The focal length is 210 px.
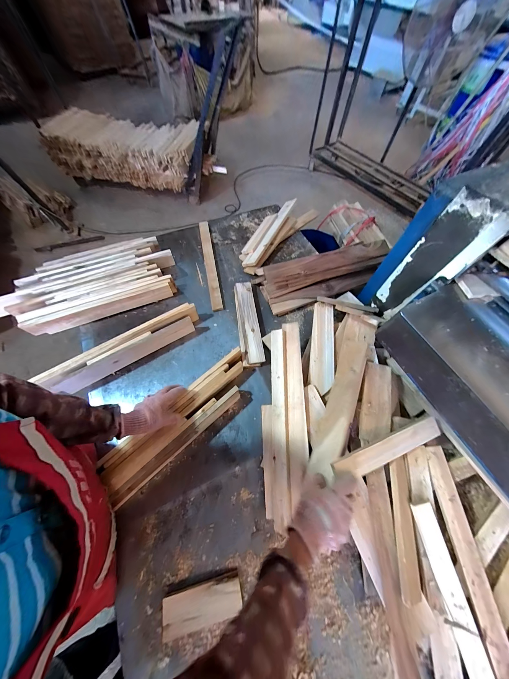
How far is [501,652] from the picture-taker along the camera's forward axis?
41.4 centimetres

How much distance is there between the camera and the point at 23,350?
1.461m

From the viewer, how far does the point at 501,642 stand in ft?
1.368

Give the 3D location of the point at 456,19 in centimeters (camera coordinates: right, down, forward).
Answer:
(126.5, -200.2, 133.9)

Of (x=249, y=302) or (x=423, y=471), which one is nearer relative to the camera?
(x=423, y=471)

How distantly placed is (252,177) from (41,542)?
2885 mm

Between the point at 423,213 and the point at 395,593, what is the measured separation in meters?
0.844

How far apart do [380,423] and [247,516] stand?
0.409 meters

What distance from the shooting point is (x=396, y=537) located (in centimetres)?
45.4

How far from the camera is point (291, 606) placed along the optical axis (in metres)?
0.292

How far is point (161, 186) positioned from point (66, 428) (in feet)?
7.630

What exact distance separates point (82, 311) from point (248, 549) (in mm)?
855

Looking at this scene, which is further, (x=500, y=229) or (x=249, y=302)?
(x=249, y=302)

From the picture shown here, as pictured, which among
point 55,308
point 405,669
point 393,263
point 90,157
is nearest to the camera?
point 405,669

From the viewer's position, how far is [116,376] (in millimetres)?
694

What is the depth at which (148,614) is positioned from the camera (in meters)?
0.457

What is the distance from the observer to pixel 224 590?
1.545 feet

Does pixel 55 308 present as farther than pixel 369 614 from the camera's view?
Yes

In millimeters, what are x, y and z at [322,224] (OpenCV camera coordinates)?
(405, -688, 1277)

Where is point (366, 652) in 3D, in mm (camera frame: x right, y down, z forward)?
(229, 642, 439)

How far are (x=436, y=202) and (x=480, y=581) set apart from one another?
834 mm

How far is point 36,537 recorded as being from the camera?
0.197 metres

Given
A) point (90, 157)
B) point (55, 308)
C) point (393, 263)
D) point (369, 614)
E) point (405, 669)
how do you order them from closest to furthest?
point (405, 669)
point (369, 614)
point (393, 263)
point (55, 308)
point (90, 157)
